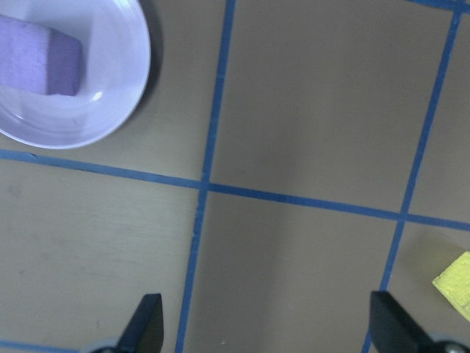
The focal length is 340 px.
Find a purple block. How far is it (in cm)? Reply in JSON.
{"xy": [37, 55], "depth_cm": 29.5}
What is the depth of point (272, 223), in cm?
40.2
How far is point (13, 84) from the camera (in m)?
0.301
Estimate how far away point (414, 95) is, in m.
0.380
